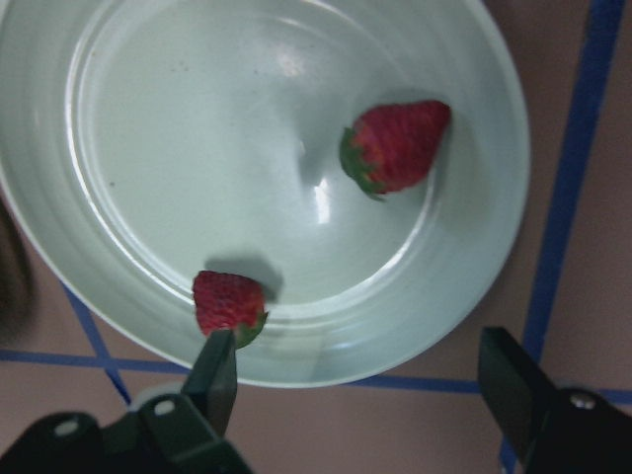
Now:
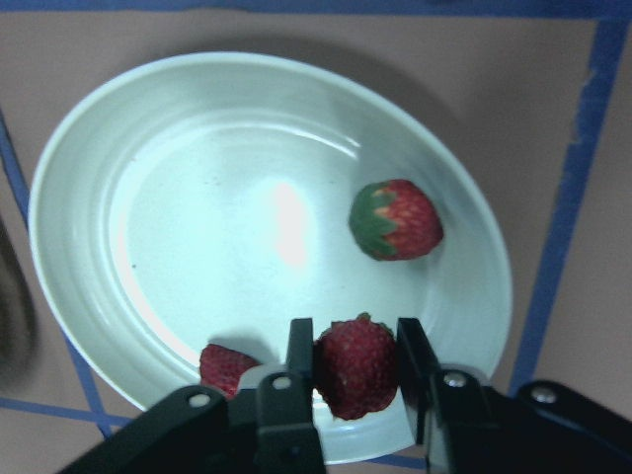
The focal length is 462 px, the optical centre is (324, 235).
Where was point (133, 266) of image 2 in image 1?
[111, 183]
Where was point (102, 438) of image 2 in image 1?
[112, 384]
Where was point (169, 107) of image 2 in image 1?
out of view
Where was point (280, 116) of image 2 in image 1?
out of view
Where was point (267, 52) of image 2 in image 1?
out of view
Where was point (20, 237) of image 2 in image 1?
out of view
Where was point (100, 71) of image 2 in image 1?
out of view
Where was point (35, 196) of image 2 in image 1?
out of view
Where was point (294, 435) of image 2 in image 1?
on the gripper
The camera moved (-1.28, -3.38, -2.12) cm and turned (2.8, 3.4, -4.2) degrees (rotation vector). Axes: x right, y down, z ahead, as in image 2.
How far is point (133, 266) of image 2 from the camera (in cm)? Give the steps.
In image 1: (111, 183)
Lens distortion: small
With the camera's turn undone = (111, 183) rotated by (-2.8, -3.4, 4.2) degrees = (82, 188)
Disparity in y = 188 - 266 = -78 px
Pixels from centre = 188 - 235 = -47 px
Depth = (focal length × move down - pixels from centre × move ahead) / disparity = (462 × (-3.38) - (-47) × (-2.12)) / (-78) = (-1561.56 - 99.64) / (-78) = -1661.2 / (-78) = 21.3 cm
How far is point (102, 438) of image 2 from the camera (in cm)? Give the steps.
In image 1: (112, 384)
Lens distortion: small
With the camera's turn undone = (112, 384) rotated by (-2.8, -3.4, 4.2) degrees = (62, 397)
Disparity in y = 397 - 438 = -41 px
Pixels from centre = 397 - 235 = 162 px
Depth = (focal length × move down - pixels from centre × move ahead) / disparity = (462 × (-3.38) - 162 × (-2.12)) / (-41) = (-1561.56 - (-343.44)) / (-41) = -1218.12 / (-41) = 29.7 cm
